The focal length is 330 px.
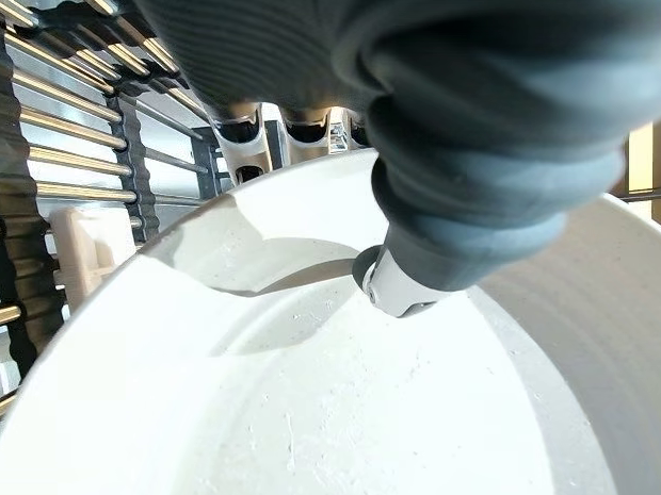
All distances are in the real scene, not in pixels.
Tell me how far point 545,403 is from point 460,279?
7.7 centimetres

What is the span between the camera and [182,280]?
0.10m

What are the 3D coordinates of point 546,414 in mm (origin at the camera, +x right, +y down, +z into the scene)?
(75, 58, 111)

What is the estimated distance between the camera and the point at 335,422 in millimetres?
108

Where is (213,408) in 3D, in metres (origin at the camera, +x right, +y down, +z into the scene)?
(-0.039, 0.053, 0.109)

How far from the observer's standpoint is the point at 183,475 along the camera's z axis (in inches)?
3.97

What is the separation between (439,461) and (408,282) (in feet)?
0.21

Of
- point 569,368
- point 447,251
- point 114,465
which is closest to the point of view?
point 447,251

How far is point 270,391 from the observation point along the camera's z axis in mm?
111

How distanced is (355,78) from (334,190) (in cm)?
5.3

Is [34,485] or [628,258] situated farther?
[628,258]

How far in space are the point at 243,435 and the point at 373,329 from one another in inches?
2.19

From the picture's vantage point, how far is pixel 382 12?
4.5cm

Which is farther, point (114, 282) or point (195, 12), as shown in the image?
point (114, 282)

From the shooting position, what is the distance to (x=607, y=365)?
0.367 feet

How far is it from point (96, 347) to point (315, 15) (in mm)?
90

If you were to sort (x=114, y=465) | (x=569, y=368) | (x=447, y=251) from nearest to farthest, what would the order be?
(x=447, y=251), (x=114, y=465), (x=569, y=368)

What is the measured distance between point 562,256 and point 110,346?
14.6cm

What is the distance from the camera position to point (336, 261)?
0.12 meters

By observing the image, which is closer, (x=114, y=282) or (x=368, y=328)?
(x=114, y=282)

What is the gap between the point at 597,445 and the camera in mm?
106

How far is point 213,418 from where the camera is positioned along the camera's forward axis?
0.354 ft

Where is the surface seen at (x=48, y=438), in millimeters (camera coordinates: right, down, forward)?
(-63, 42, 73)
